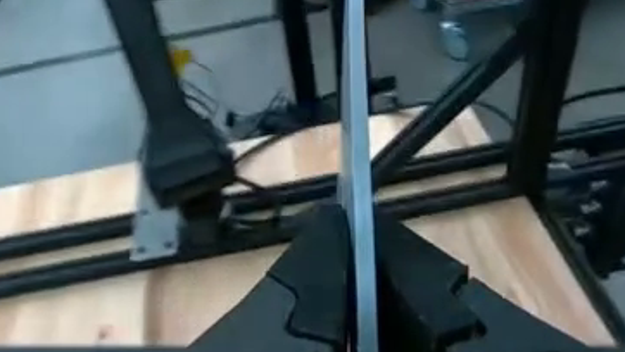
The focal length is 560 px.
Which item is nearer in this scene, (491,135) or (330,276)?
(330,276)

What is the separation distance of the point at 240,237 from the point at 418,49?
1724mm

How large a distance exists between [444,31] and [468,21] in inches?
4.33

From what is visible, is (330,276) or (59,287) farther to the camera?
(59,287)

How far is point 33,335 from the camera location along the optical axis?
1.884 feet

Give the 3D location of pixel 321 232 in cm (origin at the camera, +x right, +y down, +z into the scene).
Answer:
(0.1, 0.9, 9.3)

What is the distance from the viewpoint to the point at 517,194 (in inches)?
24.78

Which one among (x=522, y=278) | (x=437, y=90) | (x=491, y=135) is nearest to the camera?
(x=522, y=278)

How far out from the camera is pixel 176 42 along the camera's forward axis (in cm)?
256.1

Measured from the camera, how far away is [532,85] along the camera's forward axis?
51.8cm

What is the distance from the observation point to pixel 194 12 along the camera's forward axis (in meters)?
2.739

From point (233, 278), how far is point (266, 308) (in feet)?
1.783

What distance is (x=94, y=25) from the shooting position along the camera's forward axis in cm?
272.1

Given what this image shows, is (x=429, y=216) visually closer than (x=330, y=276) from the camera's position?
No

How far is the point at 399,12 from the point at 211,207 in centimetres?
198.1

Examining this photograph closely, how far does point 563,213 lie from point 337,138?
28.2cm

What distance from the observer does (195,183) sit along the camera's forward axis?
21.13 inches

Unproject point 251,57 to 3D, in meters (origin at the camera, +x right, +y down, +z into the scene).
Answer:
(-0.267, -0.514, 2.395)

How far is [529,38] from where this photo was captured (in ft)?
1.572

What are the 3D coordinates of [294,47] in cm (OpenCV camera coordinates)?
(-5.6, -39.6, 169.9)

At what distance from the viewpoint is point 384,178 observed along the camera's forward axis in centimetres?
58.1

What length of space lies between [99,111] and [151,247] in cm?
179.3

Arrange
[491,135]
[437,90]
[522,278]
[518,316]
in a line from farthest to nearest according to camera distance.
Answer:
[437,90] > [491,135] > [522,278] > [518,316]
